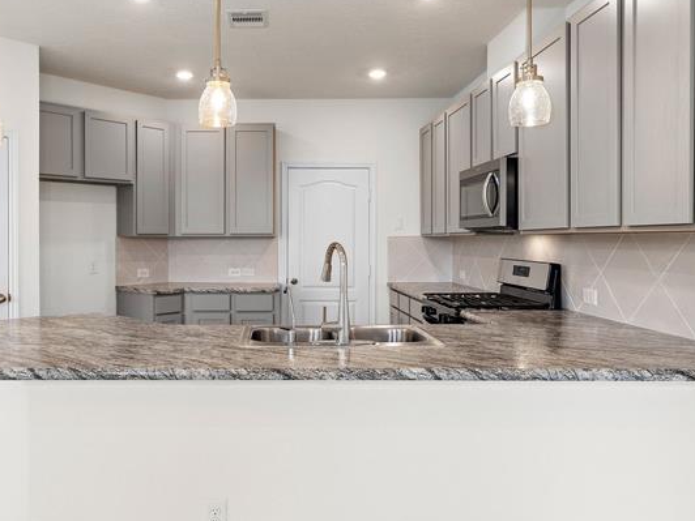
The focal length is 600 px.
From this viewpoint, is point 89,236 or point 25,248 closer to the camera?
point 25,248

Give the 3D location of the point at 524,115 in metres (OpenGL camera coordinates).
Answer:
(0.54, 0.45, -1.94)

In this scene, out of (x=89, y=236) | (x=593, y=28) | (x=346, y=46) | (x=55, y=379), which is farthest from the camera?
(x=89, y=236)

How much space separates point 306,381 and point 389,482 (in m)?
0.44

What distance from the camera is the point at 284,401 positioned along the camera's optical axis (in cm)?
196

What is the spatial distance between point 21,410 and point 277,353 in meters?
0.88

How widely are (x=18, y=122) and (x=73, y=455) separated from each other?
2670 mm

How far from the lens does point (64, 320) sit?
263 centimetres

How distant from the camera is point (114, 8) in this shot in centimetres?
317

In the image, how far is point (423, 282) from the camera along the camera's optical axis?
217 inches

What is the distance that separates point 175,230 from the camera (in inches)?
198

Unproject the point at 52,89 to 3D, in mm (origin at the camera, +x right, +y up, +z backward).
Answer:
(-2298, 1331, -4392)

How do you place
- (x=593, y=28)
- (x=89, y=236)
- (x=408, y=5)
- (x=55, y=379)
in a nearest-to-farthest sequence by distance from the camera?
1. (x=55, y=379)
2. (x=593, y=28)
3. (x=408, y=5)
4. (x=89, y=236)

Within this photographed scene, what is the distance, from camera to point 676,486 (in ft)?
6.88

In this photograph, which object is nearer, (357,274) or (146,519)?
(146,519)

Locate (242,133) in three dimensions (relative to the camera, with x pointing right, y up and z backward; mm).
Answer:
(-921, 1089, -5066)

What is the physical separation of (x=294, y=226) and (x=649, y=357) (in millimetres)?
3730

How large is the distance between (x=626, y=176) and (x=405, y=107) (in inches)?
135

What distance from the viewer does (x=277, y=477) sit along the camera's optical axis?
197cm

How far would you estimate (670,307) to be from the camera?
2634 mm

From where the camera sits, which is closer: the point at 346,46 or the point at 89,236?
the point at 346,46

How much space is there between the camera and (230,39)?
375cm

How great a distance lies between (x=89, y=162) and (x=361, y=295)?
8.57ft
